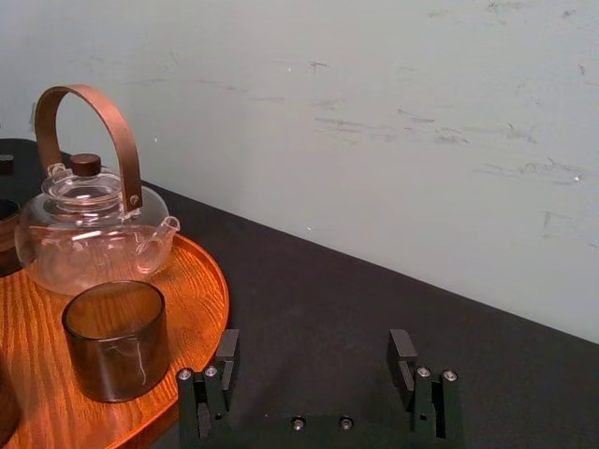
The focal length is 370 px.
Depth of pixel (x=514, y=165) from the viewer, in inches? 13.9
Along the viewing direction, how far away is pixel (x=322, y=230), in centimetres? 49.4
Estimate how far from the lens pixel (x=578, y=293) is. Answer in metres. 0.363
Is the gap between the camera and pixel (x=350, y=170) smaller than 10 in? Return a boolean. false
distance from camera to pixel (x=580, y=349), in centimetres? 35.3
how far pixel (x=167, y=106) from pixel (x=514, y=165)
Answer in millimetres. 477
